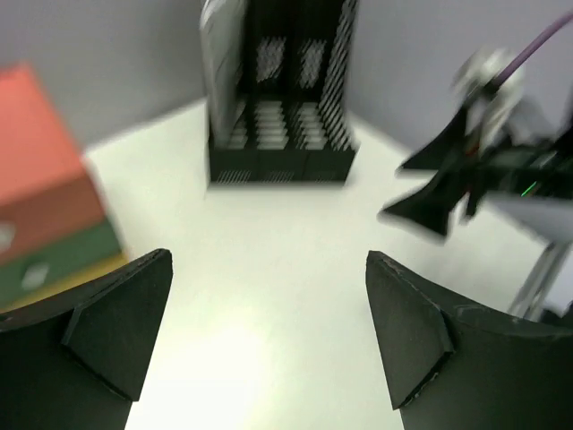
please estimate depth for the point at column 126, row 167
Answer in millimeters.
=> approx. 634mm
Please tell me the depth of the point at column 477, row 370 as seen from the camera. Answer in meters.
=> approx. 0.064m
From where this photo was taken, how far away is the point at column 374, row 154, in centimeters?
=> approx. 73.6cm
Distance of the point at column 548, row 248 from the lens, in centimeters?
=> approx. 63.7cm
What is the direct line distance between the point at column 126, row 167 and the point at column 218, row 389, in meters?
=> approx. 0.418m
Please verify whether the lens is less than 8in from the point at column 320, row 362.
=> no
